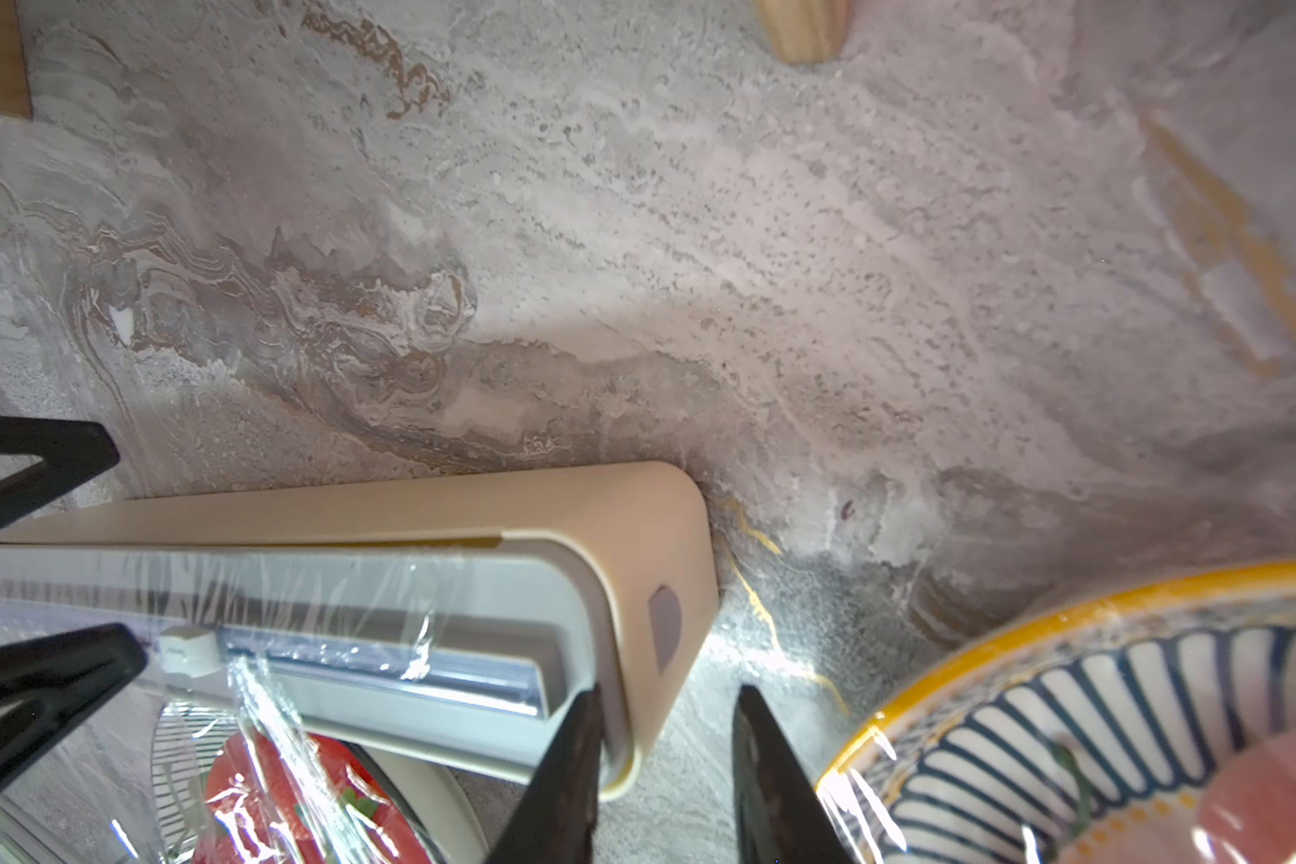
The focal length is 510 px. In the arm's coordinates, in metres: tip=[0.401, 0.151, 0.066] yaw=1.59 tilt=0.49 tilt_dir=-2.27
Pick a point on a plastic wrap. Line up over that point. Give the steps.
Plastic wrap: at (1154, 740)
Going straight down, the gripper lands at: (738, 586)
Offset right in the picture ≈ 0.091 m
Offset up in the picture ≈ -0.011 m
Picture right, in the arm's axes = (cos(yaw), sin(yaw)) = (cos(1.59), sin(1.59)) = (-0.019, 1.000)
Picture up, in the arm's axes = (-sin(yaw), cos(yaw)) = (-1.000, -0.019)
Move = offset right × picture right + offset up × picture up = 0.091 × (-0.019, 1.000) + (-0.011) × (-1.000, -0.019) = (0.009, 0.091) m
New position = tip + move = (0.401, 0.151) + (0.009, 0.091) = (0.410, 0.242) m
Distance to move = √(0.009² + 0.091²) = 0.091 m
Lined up already (within 0.02 m)? 0.091 ≥ 0.02, so no
